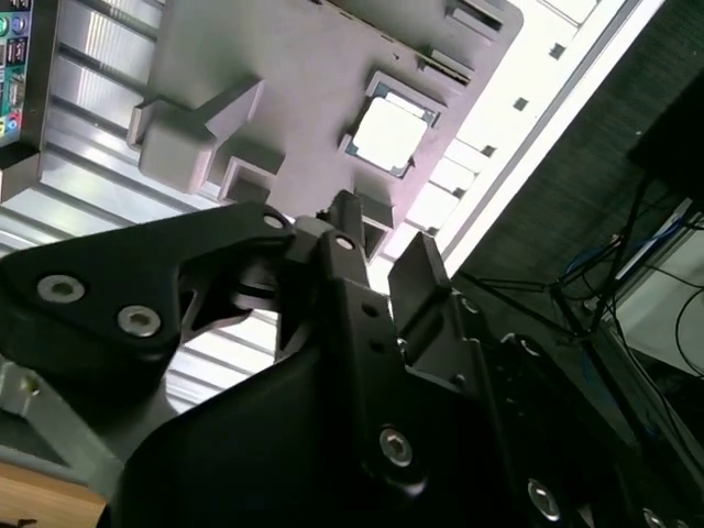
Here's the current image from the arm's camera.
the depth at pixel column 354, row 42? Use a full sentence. Pixel column 354, row 42 has a depth from the camera of 294 millimeters.
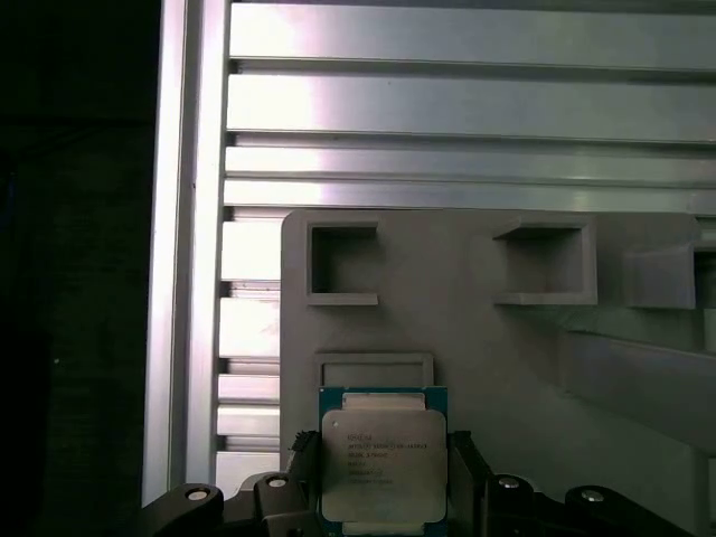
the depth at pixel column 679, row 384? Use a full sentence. Pixel column 679, row 384 has a depth from the camera of 144 millimeters.
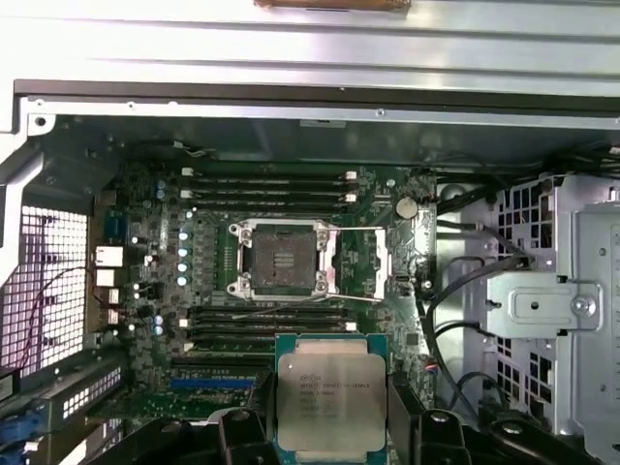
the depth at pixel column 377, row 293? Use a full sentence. Pixel column 377, row 293 has a depth from the camera of 315 millimeters.
